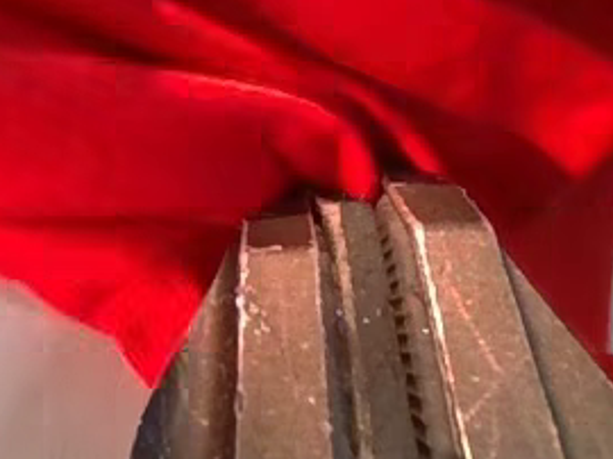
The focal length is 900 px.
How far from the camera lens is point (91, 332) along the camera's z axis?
0.09 m

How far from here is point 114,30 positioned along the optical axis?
0.292ft

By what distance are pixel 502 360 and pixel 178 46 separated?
46mm

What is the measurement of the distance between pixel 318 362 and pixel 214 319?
1.0 cm

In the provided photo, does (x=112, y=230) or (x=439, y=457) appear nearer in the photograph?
(x=439, y=457)

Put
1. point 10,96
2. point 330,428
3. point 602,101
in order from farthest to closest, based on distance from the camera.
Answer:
1. point 602,101
2. point 10,96
3. point 330,428

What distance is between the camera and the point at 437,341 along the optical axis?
0.07m

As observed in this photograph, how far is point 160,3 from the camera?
3.51 inches

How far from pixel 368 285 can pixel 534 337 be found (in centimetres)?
1.3

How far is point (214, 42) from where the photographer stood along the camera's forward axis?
0.09 m

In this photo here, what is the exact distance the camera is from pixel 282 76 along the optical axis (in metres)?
0.09

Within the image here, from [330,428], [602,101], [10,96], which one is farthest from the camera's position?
[602,101]

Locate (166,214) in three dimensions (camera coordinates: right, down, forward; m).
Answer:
(-0.014, -0.002, 0.089)

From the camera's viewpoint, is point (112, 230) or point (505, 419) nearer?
point (505, 419)

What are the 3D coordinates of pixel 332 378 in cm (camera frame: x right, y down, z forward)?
(0.2, 1.0, 6.4)

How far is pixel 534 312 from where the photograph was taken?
7.1 cm

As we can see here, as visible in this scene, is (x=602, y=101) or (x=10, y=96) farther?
(x=602, y=101)

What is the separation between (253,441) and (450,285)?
0.02 m

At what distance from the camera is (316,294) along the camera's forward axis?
71 mm

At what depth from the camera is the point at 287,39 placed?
9.1cm

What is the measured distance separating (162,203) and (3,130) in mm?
17

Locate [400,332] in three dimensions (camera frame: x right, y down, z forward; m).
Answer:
(0.007, 0.008, 0.068)
